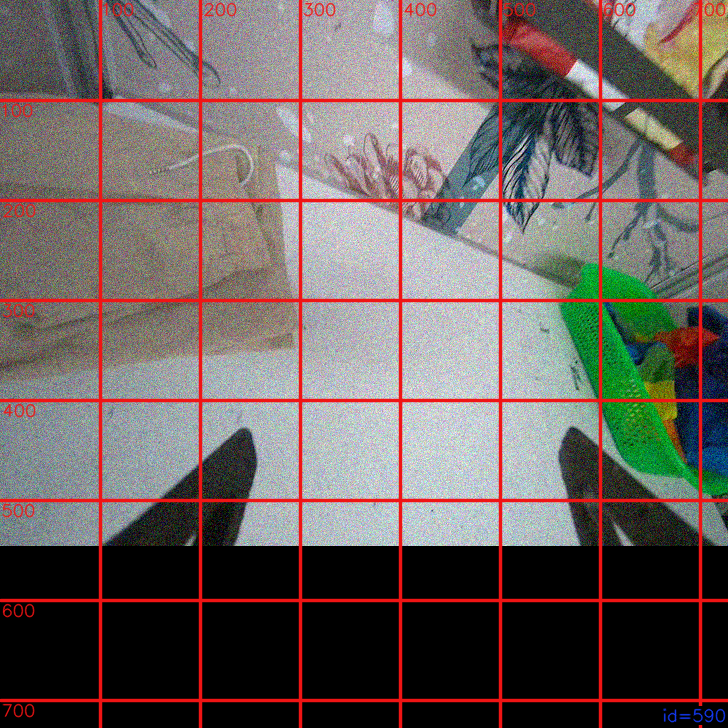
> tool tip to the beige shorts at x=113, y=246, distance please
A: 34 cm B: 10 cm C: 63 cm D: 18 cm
A
